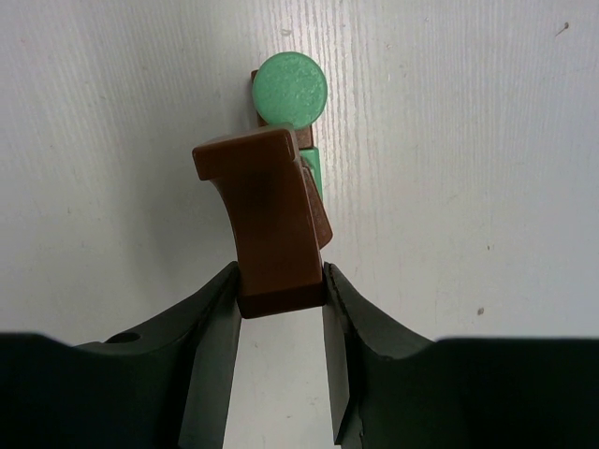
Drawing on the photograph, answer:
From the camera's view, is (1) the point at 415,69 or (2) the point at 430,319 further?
(2) the point at 430,319

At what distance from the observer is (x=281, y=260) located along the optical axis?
12.9cm

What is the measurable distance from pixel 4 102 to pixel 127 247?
108 mm

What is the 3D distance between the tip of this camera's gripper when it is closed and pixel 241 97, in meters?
0.125

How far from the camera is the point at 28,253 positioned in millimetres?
239

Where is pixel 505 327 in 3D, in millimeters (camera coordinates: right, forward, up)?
(171, 302, -81)

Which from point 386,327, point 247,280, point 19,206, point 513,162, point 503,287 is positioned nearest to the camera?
point 386,327

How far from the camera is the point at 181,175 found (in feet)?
0.768

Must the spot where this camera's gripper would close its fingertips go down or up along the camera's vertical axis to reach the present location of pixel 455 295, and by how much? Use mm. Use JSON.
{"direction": "down", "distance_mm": 34}

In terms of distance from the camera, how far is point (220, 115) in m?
0.225

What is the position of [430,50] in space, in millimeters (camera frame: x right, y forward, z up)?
(82, 226, 111)

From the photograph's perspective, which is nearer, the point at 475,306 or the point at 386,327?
the point at 386,327

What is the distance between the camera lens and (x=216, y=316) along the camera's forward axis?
3.80 inches

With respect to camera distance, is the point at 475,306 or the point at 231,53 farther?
the point at 475,306

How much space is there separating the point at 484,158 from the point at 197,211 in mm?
199

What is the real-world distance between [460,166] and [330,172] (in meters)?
0.091

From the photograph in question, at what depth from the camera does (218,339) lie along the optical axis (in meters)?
0.097

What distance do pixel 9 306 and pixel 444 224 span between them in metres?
0.310

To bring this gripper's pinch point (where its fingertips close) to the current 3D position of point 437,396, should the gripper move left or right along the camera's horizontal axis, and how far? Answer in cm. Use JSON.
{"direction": "right", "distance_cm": 2.1}

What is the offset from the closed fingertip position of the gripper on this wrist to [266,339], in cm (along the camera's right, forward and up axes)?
(-1.9, 13.1, -6.7)

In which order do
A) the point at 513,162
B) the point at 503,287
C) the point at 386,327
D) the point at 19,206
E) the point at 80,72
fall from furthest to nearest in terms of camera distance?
1. the point at 503,287
2. the point at 513,162
3. the point at 19,206
4. the point at 80,72
5. the point at 386,327

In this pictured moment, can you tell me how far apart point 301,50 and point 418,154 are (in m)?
0.101

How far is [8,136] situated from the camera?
21.6 centimetres

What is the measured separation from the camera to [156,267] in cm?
25.2

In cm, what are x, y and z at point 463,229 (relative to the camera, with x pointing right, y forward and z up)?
(12.0, 26.8, 0.0)

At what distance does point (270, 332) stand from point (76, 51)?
220 mm

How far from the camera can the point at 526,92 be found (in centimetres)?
24.0
